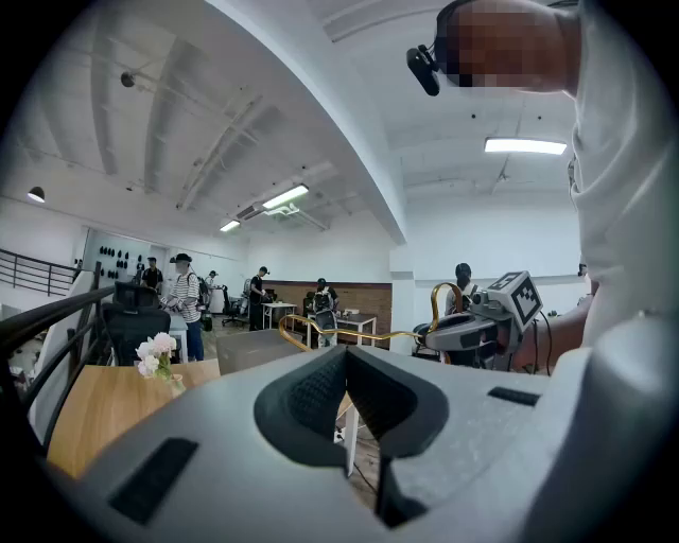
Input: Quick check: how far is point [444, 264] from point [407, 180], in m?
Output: ~1.724 m.
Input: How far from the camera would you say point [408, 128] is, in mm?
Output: ~1661 mm.
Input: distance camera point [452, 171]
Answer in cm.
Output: ~221.9 cm.
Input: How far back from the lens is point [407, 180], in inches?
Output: ~106.0 in.
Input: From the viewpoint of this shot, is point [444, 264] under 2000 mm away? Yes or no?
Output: No.
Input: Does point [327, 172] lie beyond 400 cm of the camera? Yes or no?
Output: No.
